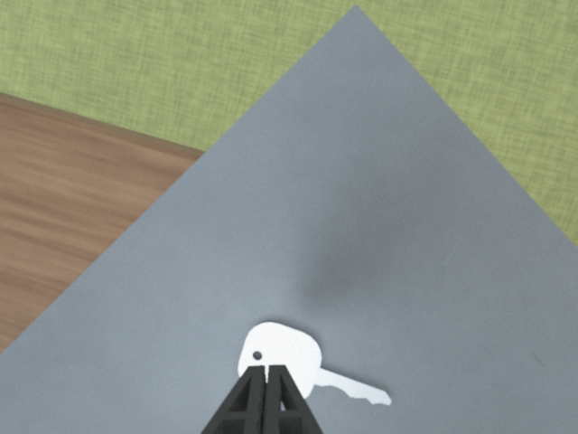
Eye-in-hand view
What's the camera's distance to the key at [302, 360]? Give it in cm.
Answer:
Approximately 18.3 cm.
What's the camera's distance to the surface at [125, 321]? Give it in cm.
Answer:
Approximately 19.5 cm.
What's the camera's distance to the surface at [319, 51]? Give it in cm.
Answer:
Approximately 17.1 cm.
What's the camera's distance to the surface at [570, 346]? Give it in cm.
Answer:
Approximately 17.2 cm.
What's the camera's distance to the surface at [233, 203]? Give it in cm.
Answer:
Approximately 18.3 cm.
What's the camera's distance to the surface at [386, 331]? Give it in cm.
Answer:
Approximately 18.1 cm.
